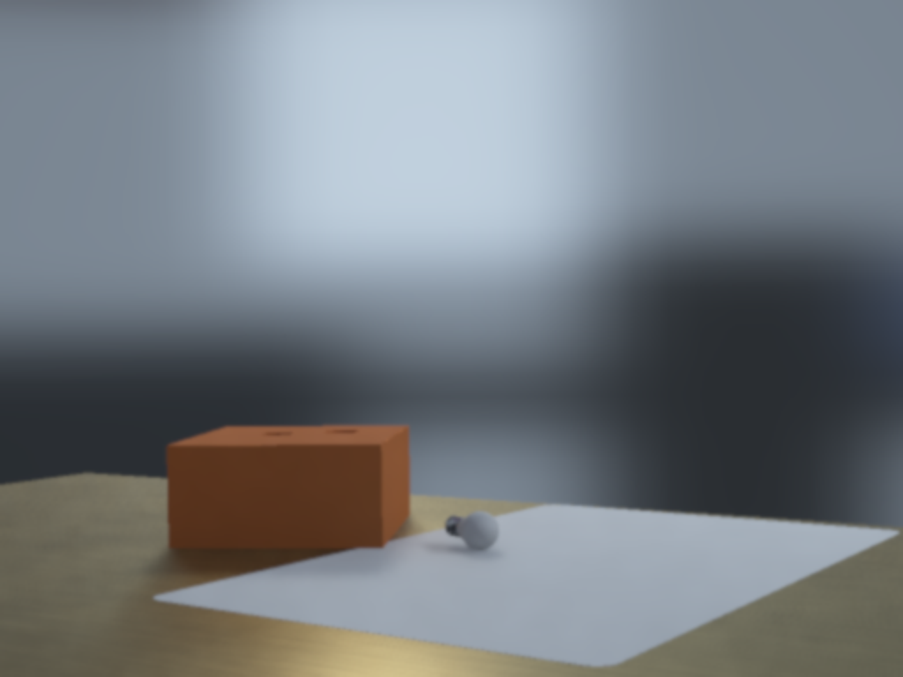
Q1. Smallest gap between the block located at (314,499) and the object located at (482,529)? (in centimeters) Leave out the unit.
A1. 4

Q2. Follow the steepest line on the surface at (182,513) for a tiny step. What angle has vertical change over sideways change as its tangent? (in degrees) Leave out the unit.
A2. 90

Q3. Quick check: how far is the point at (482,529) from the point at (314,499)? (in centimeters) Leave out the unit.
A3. 12

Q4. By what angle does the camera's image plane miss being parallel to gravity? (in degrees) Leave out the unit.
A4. 1

